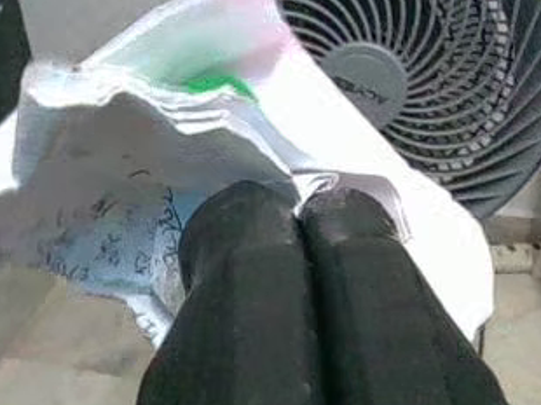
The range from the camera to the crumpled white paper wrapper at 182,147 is 100 millimeters.
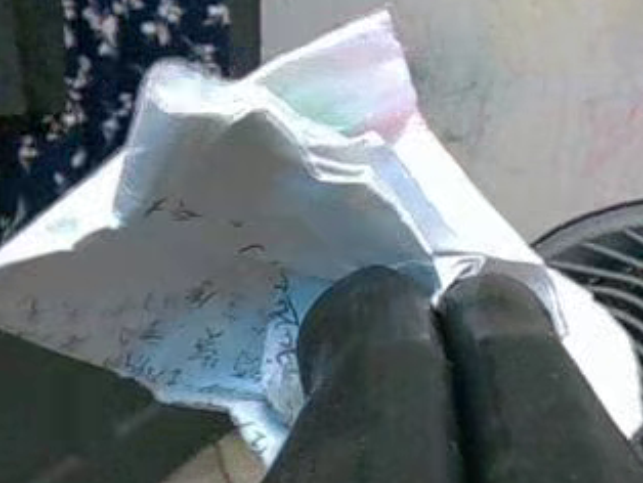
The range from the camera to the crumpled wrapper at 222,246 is 105 millimeters.
